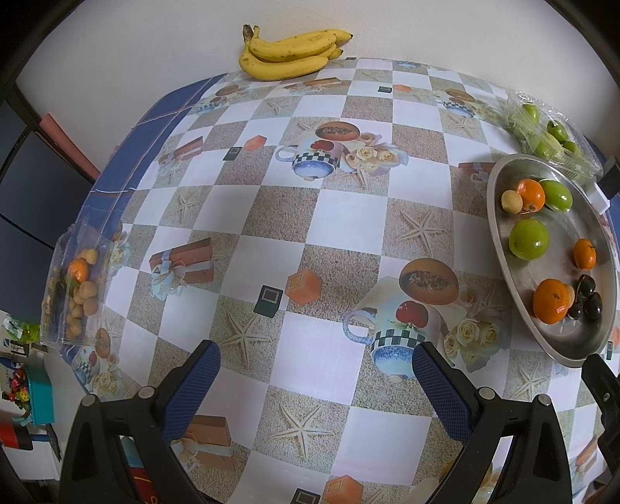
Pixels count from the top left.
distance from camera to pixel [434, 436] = 14 centimetres.
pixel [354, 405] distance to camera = 16 centimetres.
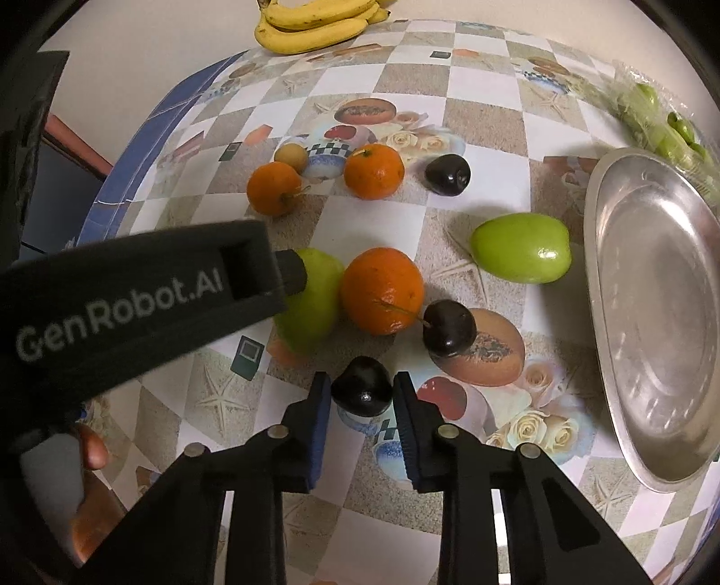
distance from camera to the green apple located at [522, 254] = 11 centimetres.
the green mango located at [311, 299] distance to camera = 13 centimetres.
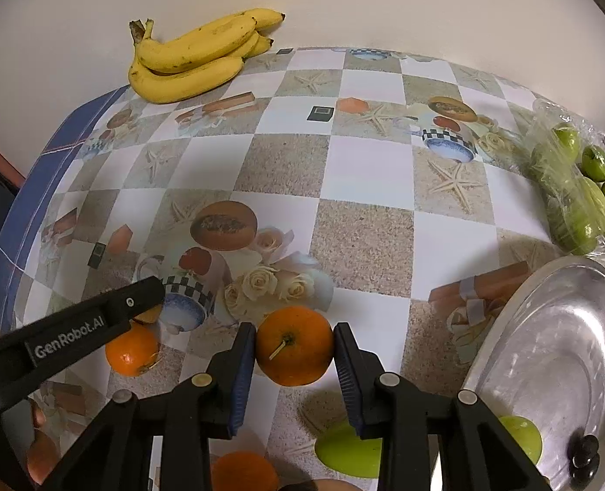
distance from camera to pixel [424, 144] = 20 centimetres.
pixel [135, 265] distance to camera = 19 centimetres.
